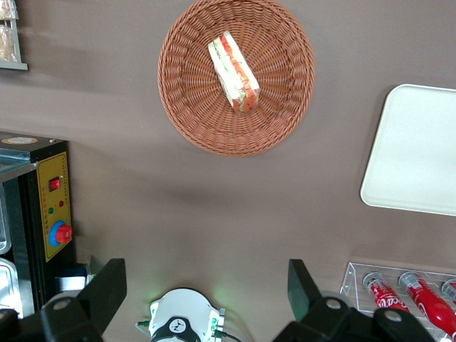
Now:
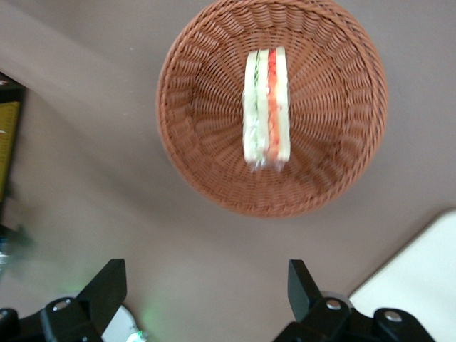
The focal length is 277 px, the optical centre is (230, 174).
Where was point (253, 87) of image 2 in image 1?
[219, 60]
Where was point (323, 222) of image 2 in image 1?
[311, 141]
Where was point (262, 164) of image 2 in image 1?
[245, 97]
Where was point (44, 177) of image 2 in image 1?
[98, 204]
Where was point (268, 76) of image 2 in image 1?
[225, 50]
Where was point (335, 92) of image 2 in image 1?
[273, 45]
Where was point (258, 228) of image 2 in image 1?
[268, 169]
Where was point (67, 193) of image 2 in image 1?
[119, 210]
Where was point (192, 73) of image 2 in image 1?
[177, 75]
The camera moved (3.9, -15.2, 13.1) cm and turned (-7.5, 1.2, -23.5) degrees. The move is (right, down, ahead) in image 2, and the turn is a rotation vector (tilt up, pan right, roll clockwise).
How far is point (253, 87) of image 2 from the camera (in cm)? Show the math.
In image 1: (219, 60)
Lens distortion: small
Corrected for the turn = (219, 60) rotated by (7.5, -1.2, 23.5) degrees = (269, 20)
Disparity in y = 20 - 87 = -67 px
Pixels from centre = 20 - 174 = -154 px
Depth = (focal length * move down - pixels from centre * move ahead) / disparity = (277 * (-15.2) - (-154) * 13.1) / (-67) = (-4210.4 - (-2017.4)) / (-67) = -2193 / (-67) = 32.7 cm
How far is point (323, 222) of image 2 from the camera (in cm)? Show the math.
In image 1: (311, 141)
Lens distortion: small
Corrected for the turn = (311, 141) rotated by (7.5, -1.2, 23.5) degrees = (320, 139)
Disparity in y = 139 - 222 = -83 px
Pixels from centre = 139 - 174 = -35 px
Depth = (focal length * move down - pixels from centre * move ahead) / disparity = (277 * (-15.2) - (-35) * 13.1) / (-83) = (-4210.4 - (-458.5)) / (-83) = -3751.9 / (-83) = 45.2 cm
